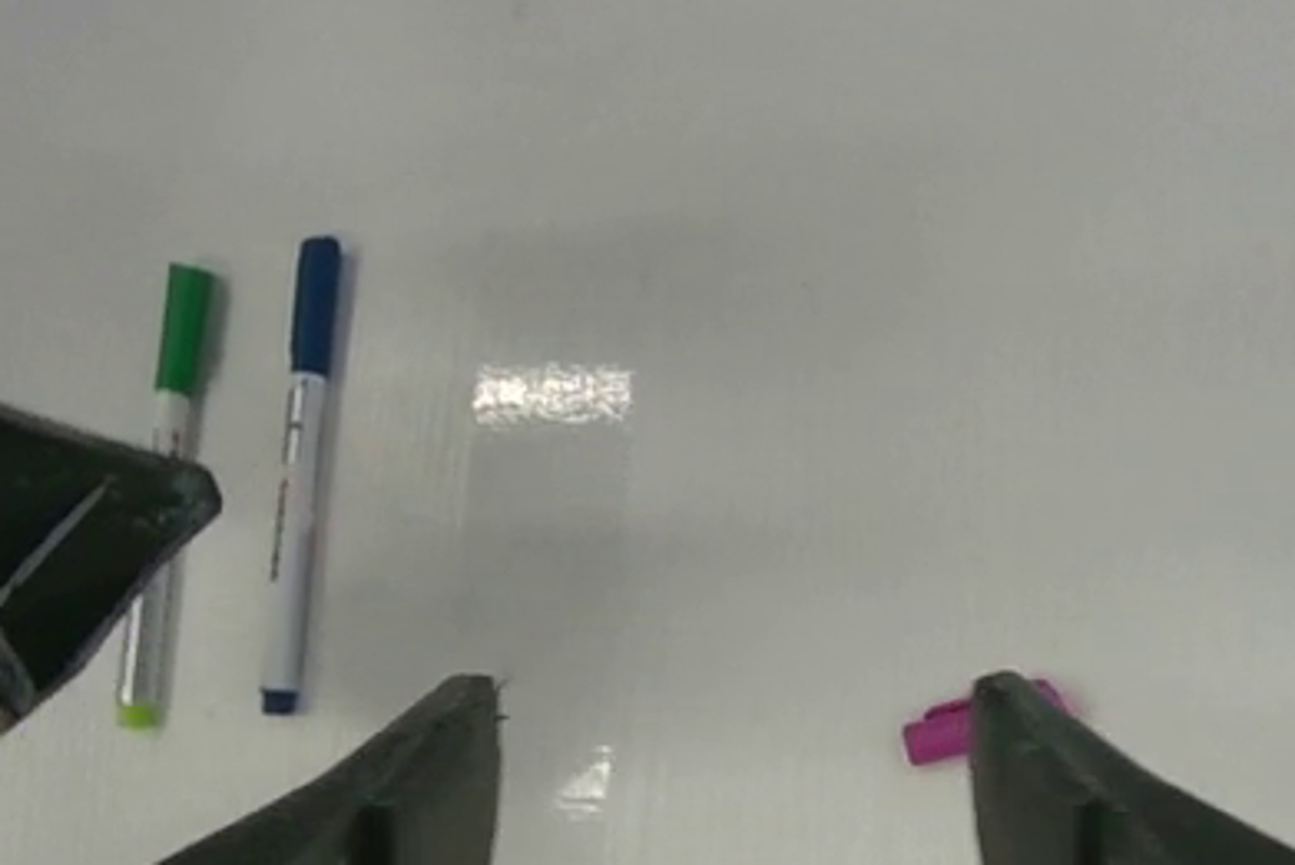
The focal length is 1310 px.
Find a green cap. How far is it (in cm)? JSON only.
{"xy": [180, 362], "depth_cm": 39.0}
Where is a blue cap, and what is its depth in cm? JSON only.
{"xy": [319, 250], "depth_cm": 38.5}
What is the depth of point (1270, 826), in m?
0.316
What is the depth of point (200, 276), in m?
0.394
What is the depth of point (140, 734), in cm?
38.4
